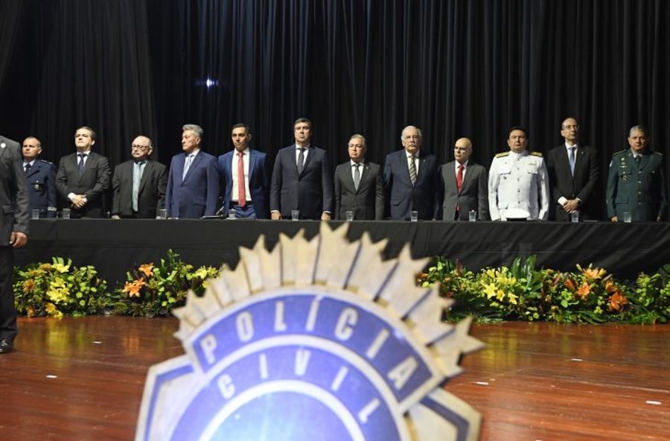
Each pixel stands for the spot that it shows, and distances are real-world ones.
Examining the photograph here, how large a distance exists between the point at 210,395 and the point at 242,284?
5.2 inches

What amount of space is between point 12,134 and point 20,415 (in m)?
6.32

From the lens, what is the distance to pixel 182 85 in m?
8.81

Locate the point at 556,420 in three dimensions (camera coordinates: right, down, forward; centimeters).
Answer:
(66, 59, 265)

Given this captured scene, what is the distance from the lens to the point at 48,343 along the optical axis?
4348 millimetres

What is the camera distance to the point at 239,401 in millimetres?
1015

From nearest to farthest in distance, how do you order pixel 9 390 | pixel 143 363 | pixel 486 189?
pixel 9 390, pixel 143 363, pixel 486 189

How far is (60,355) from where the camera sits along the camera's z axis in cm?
394

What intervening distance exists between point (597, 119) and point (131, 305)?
4.30 metres

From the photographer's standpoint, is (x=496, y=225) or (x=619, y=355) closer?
(x=619, y=355)

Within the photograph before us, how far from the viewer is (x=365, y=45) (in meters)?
8.45

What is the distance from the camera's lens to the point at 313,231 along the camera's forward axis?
17.3 ft

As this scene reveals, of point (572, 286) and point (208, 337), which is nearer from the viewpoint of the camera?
point (208, 337)

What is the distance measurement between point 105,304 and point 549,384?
327 centimetres

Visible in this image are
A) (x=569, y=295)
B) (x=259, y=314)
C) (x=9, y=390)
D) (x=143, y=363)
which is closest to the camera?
(x=259, y=314)

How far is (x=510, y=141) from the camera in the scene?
20.9ft

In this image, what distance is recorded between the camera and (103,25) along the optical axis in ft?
27.7

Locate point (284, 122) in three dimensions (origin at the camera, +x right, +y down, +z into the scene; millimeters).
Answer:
(-487, -949, 8680)

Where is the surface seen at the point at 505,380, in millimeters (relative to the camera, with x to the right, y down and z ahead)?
(639, 598, 3352)

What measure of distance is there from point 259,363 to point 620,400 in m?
2.27

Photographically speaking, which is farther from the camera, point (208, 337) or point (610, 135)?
point (610, 135)

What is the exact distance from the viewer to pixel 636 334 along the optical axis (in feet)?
15.9

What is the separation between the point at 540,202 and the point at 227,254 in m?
2.31
